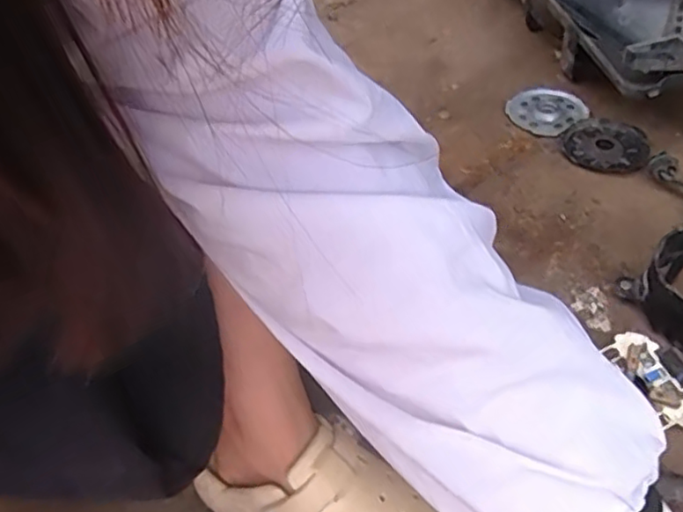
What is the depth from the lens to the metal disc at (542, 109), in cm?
87.5
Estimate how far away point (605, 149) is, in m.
0.796
